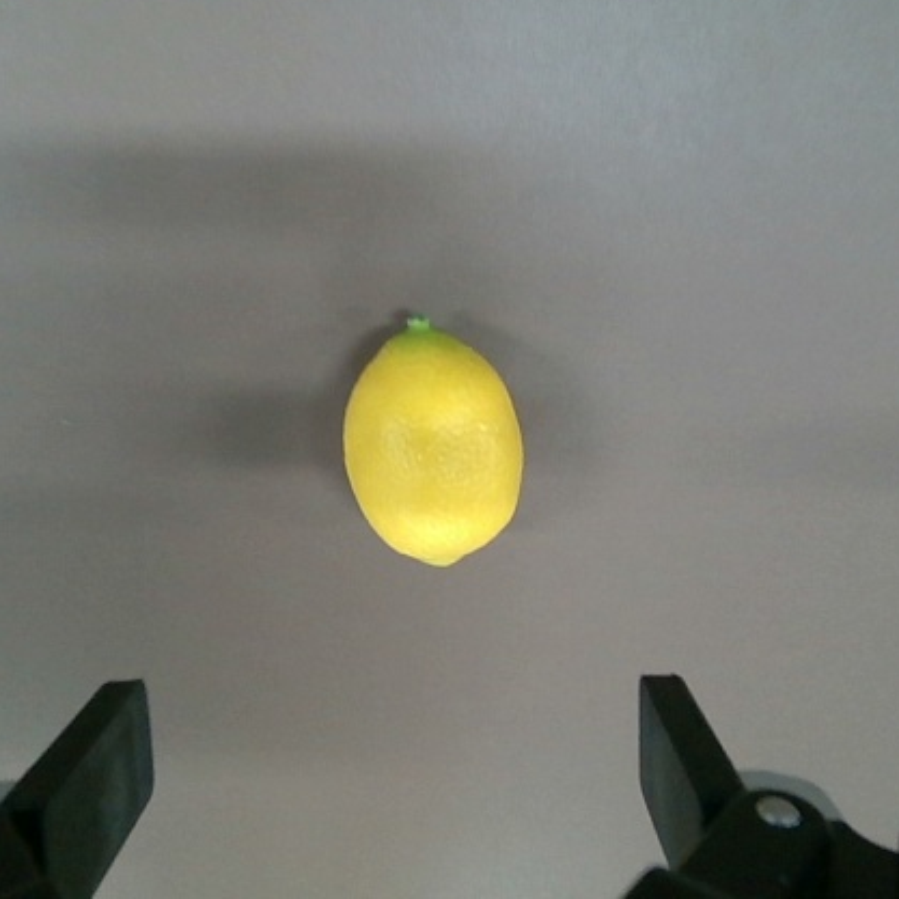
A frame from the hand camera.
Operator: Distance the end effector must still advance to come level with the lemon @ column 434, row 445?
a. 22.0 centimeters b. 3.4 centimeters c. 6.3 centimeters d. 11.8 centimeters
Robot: d
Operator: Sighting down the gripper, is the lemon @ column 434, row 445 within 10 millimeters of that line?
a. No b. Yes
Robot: a
